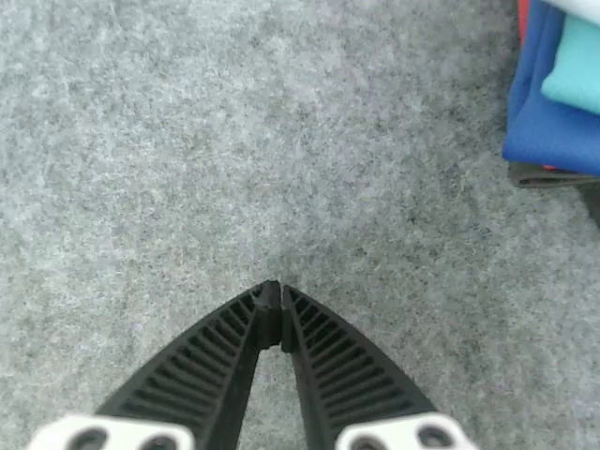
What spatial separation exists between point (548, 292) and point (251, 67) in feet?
0.402

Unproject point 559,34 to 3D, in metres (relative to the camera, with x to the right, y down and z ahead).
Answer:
(0.057, -0.043, 0.096)

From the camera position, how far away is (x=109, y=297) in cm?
14.0

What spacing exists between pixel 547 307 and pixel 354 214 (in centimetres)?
6.8

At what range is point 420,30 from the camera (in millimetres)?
145

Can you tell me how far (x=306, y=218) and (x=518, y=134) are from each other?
67 millimetres

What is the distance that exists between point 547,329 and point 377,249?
0.192ft

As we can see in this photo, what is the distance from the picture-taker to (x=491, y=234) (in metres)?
0.137

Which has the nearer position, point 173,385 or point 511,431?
point 173,385

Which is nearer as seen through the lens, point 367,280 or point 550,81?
point 550,81

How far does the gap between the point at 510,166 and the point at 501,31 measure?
0.154 feet

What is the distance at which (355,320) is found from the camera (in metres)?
0.136

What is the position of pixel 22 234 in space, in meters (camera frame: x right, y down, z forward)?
(-0.096, 0.003, 0.142)

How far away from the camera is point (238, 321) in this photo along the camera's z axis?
0.107 meters

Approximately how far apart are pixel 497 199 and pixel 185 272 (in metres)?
0.105

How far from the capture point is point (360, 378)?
0.088 m

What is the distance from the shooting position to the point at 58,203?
0.143 metres

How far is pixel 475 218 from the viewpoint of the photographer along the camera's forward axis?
0.138 m

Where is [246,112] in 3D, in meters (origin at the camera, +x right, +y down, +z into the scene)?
(-0.022, -0.038, 0.144)

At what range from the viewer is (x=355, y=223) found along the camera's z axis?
13.9cm

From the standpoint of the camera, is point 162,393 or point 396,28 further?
point 396,28
